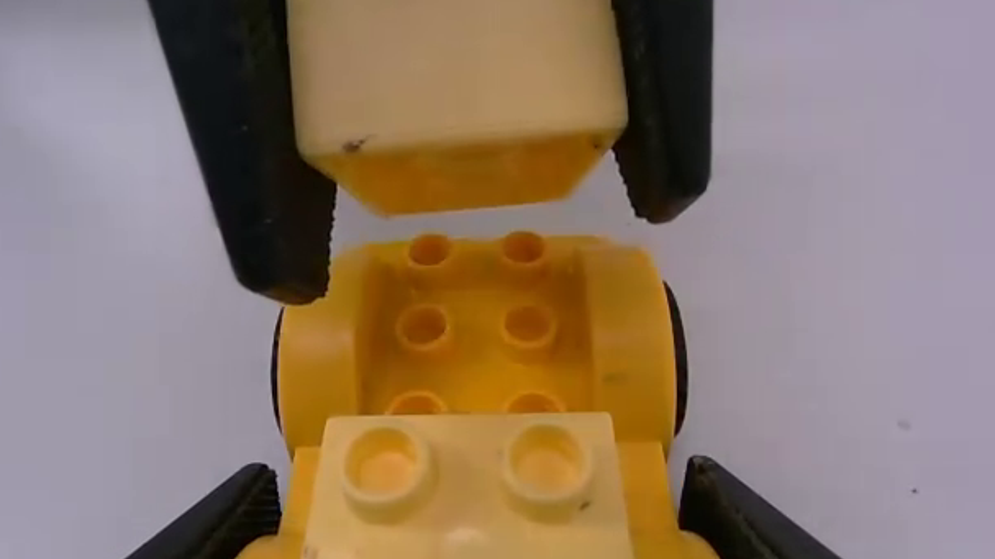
At what distance from the camera does the pale yellow block located at column 463, row 540 appear?
[A] 2.5 in
[B] 4.2 in
A
